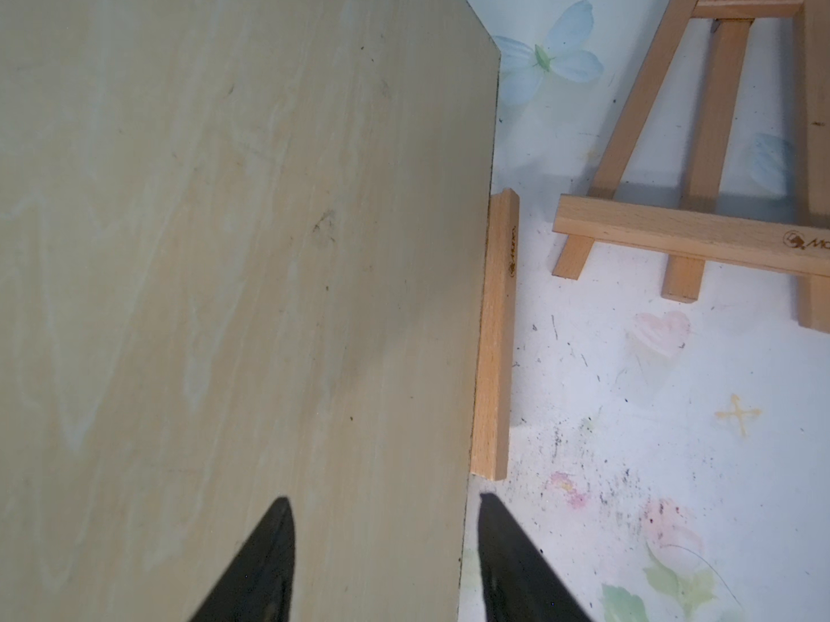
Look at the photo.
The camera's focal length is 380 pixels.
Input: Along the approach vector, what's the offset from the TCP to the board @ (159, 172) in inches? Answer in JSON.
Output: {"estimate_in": 2.6}
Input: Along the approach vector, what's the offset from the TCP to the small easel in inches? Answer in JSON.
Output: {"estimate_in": 6.7}
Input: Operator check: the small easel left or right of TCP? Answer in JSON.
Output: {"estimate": "right"}
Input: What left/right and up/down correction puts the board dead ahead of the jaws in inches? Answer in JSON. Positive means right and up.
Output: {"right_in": -2.8, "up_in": 2.6}
